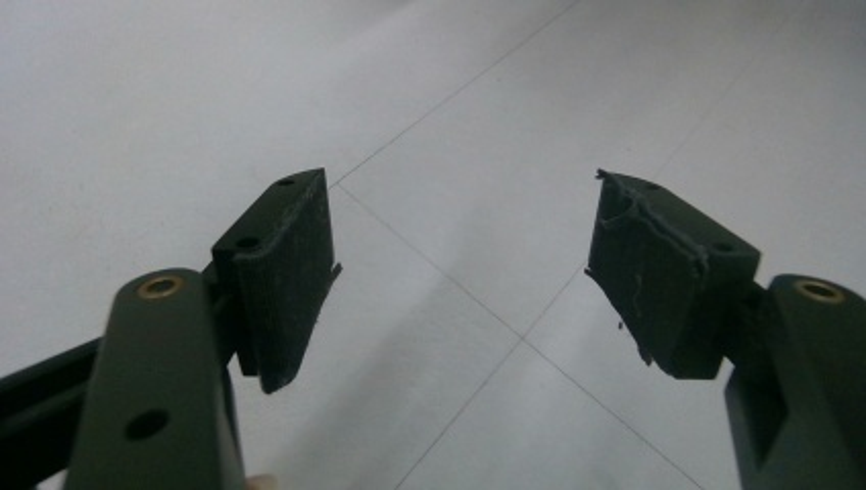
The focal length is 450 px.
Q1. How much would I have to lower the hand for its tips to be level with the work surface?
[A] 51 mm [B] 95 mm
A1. [A]

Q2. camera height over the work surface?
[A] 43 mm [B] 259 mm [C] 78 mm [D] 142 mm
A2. [D]

